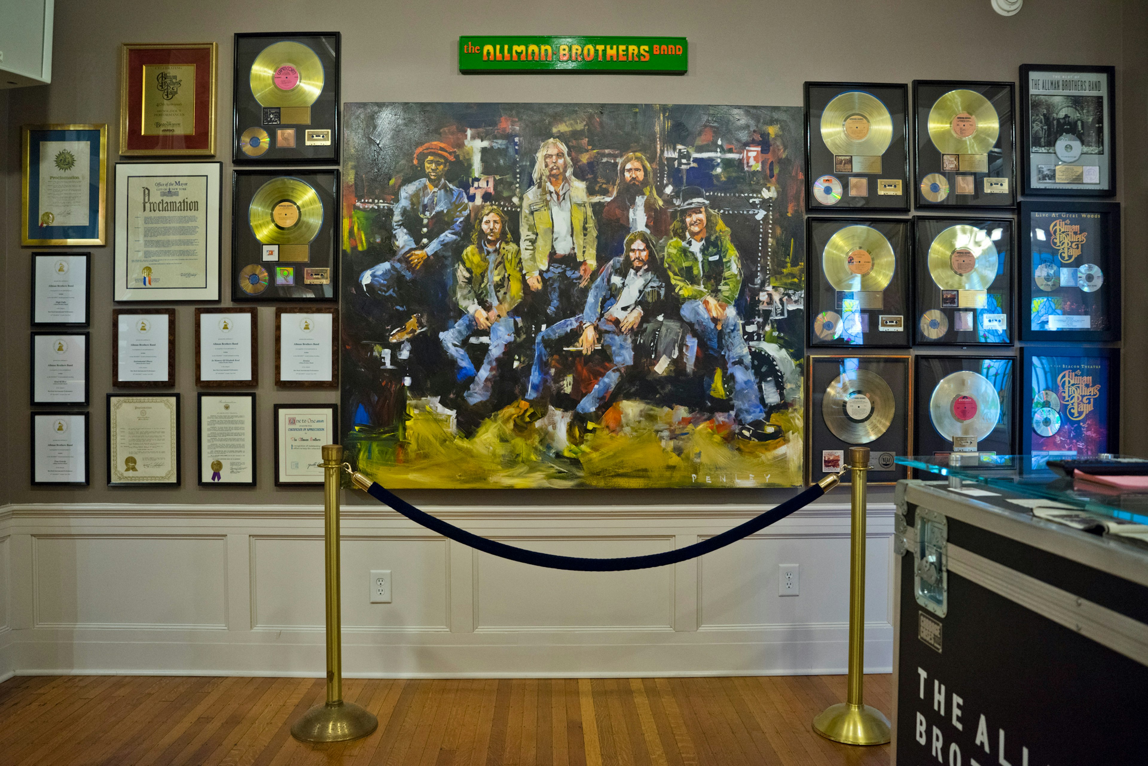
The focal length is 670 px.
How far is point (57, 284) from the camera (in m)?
3.096
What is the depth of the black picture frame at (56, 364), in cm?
310.4
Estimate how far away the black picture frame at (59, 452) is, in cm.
310.7
